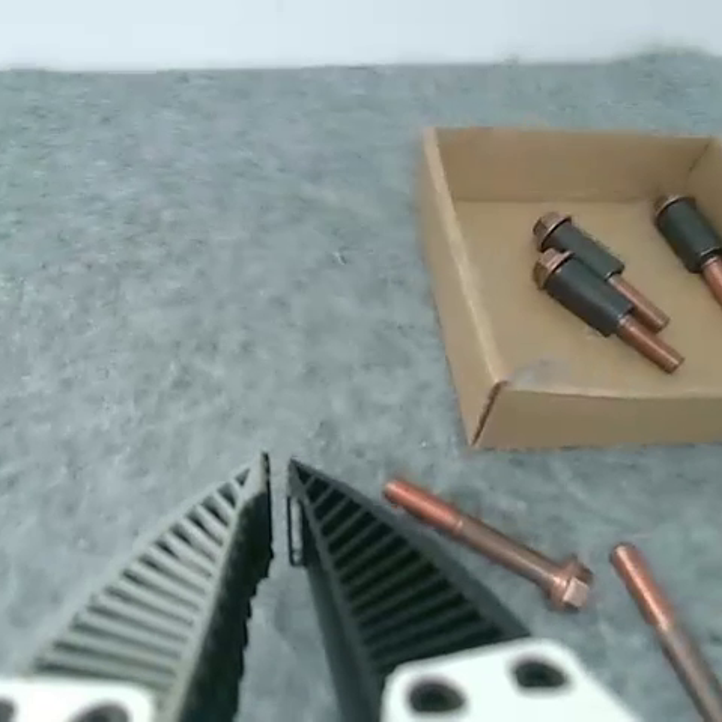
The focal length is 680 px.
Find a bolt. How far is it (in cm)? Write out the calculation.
Location: (483, 543)
Edge pixels: (404, 480), (587, 597)
Span in pixels = sqrt((587 - 404)^2 + (597 - 480)^2) = 217 px
True span ≈ 6.7 cm
Distance from the camera = focal length * true span / span in pixels = 680 * 6.7 / 217 = 21.0 cm
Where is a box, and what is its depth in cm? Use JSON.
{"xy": [652, 412], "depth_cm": 23.2}
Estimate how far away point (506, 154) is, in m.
0.323
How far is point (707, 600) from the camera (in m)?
0.226
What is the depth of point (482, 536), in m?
0.219
